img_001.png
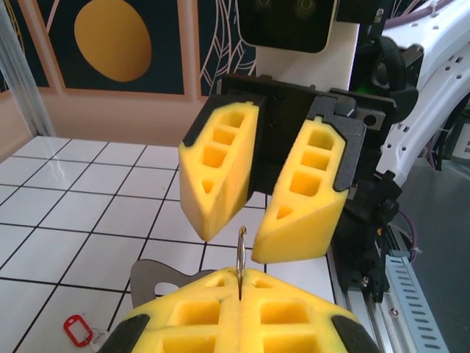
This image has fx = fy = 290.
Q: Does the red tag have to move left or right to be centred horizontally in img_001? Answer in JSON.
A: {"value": "right"}
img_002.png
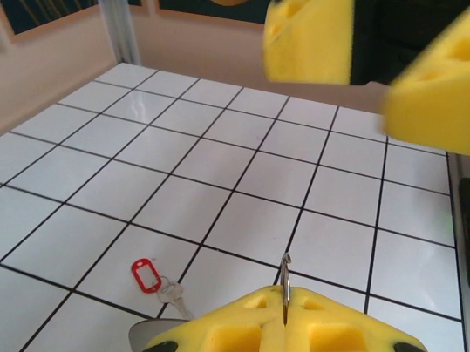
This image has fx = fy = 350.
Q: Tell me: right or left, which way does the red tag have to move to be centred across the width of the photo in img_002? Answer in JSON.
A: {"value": "right"}
